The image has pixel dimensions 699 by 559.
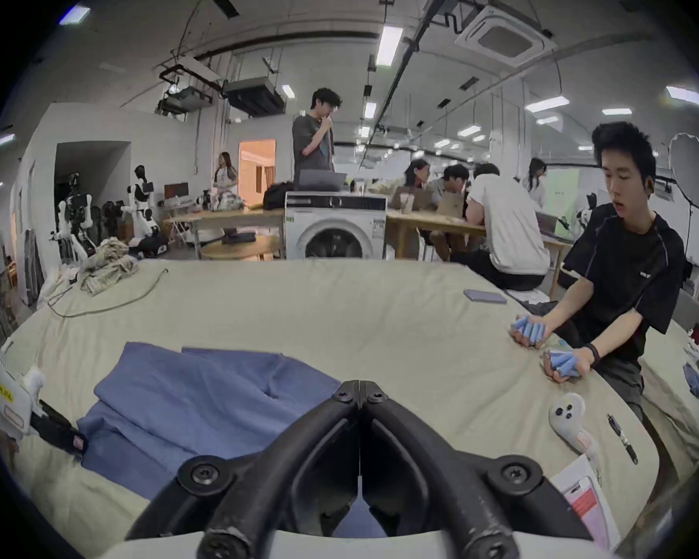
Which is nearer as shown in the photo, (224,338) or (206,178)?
(224,338)

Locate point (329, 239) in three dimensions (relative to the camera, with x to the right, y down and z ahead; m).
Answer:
(-0.123, -0.238, 1.326)

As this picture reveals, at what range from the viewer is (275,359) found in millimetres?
348

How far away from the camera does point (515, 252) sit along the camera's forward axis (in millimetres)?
961

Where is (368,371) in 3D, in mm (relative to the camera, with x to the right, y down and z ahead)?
(31, 154, 353)

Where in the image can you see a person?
(621, 275)

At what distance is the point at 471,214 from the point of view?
3.948 feet

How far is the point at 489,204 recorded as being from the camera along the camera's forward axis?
1051 mm

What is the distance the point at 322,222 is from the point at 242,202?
790 millimetres

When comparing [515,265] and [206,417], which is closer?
[206,417]

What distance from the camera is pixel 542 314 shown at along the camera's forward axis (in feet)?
1.85

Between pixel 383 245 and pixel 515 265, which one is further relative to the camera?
pixel 383 245

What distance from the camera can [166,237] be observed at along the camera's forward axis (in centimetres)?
294.2

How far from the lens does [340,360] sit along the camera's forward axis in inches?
14.89

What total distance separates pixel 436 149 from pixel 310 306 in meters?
8.49

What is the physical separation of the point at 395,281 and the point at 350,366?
1.409ft

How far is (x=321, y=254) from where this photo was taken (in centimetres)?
136.9

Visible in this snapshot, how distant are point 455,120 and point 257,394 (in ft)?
29.01
